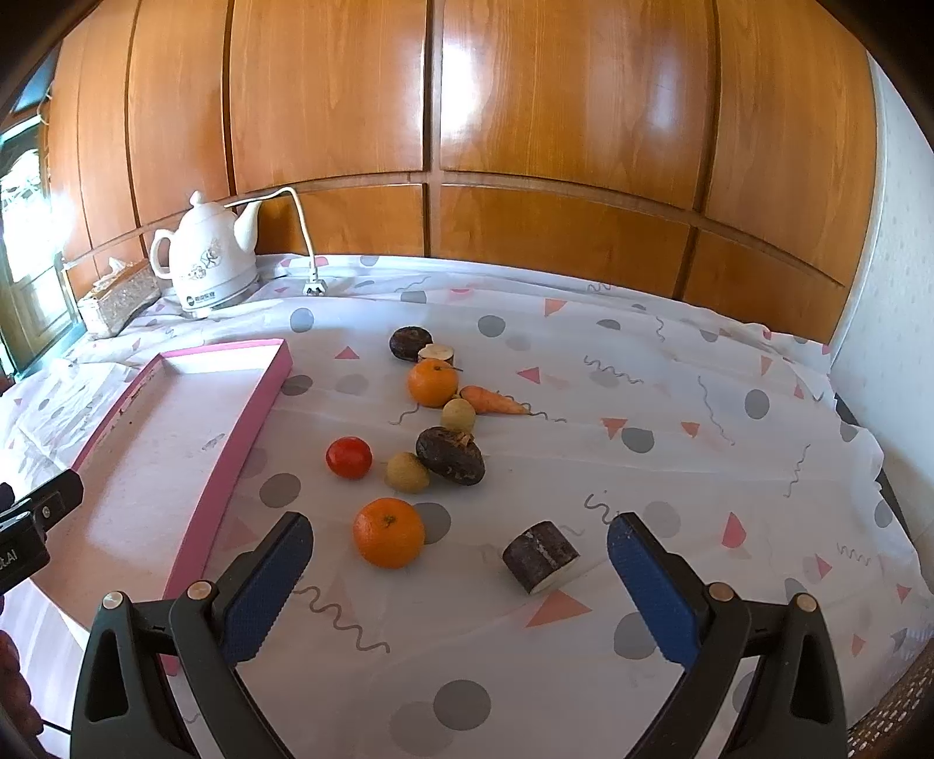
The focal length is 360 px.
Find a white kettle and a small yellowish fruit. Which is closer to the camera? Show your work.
White kettle: pixel (212, 259), depth ≈ 41.2 cm
Small yellowish fruit: pixel (407, 475), depth ≈ 22.7 cm
Compare the depths: 22.7 < 41.2
Closer to the camera: small yellowish fruit
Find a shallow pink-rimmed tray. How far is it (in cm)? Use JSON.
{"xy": [160, 465], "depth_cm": 22.7}
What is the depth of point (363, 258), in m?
0.513
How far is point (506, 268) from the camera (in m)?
0.491
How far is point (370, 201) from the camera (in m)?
0.475
